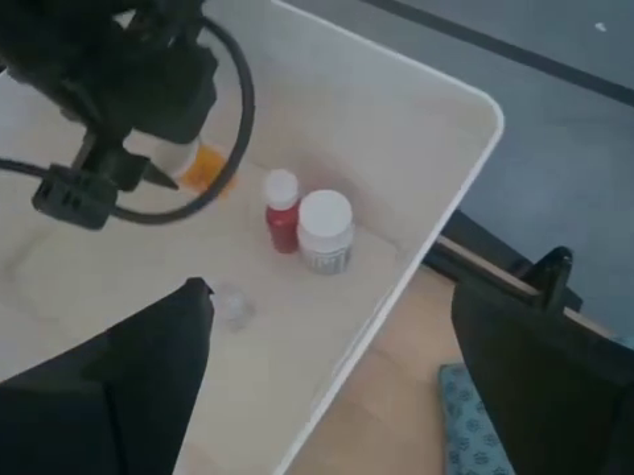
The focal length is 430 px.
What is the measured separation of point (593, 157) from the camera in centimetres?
148.1

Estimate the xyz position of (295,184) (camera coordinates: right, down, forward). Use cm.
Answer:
(-1.9, -4.5, 36.1)

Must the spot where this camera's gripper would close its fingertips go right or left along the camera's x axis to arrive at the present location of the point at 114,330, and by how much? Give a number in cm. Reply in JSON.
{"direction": "left", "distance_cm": 4.1}

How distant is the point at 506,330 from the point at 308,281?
345 millimetres

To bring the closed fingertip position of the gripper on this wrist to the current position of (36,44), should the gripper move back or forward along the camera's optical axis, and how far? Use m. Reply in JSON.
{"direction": "forward", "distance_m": 0.108}

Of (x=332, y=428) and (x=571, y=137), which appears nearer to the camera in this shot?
(x=332, y=428)

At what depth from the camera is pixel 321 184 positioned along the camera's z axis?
0.434 meters

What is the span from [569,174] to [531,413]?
5.267 feet

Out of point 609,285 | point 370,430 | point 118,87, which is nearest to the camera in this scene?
point 118,87

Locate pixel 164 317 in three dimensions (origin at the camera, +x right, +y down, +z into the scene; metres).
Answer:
(-0.031, 0.016, 0.085)

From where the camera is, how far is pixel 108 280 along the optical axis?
431mm

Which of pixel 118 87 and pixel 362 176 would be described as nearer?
pixel 118 87

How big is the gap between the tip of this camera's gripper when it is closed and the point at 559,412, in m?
0.053

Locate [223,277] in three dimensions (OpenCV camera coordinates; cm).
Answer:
(-9.5, 4.1, 43.0)

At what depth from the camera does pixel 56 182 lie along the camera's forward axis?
10.41 inches

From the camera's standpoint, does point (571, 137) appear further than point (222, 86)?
Yes

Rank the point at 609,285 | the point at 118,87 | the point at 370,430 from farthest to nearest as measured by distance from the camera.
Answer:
the point at 609,285 > the point at 370,430 > the point at 118,87

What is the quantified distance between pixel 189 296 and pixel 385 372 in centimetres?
33.1

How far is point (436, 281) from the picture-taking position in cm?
42.8

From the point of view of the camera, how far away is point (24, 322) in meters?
0.417

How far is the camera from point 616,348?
74mm

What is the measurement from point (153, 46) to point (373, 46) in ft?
0.441

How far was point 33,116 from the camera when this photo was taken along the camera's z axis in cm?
37.7

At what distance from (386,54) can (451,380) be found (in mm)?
270

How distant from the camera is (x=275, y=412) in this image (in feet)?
1.239

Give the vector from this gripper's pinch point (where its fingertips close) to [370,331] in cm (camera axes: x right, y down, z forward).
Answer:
(2.0, 2.4, 8.5)

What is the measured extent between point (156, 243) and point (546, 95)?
1.598m
